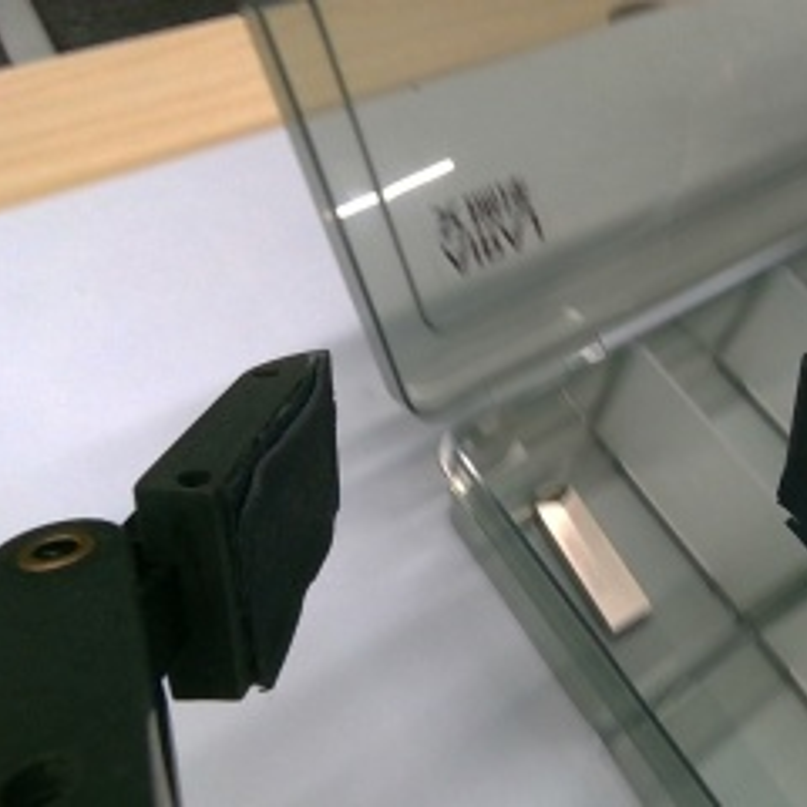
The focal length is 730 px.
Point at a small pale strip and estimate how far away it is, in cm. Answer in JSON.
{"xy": [590, 563], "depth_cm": 17.6}
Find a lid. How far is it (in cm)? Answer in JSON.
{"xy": [596, 186], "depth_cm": 17.3}
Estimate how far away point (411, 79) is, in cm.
14.4
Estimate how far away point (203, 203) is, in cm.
22.9
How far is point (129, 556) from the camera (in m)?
0.07
